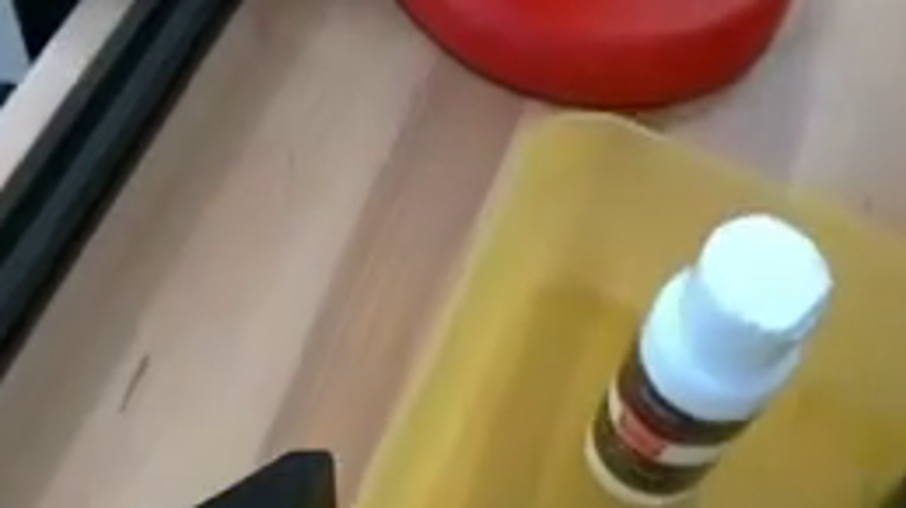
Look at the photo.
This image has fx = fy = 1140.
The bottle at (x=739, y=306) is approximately 31 mm in width.
